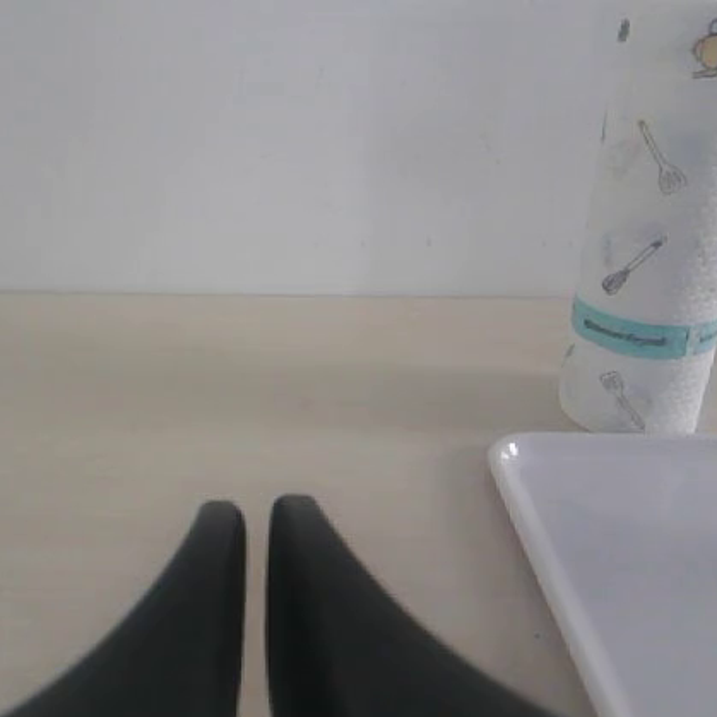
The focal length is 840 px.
Prompt: Left or right of the gripper: the tray at 671,565? Use a full sentence.
Response: Compared with the jaws, the tray at 671,565 is off to the right.

Prompt: how far ahead along the gripper direction is the tray at 671,565
Use a full sentence.
Response: Depth-wise, along the approach, the tray at 671,565 lies in front of the fingers by 0.249 m.

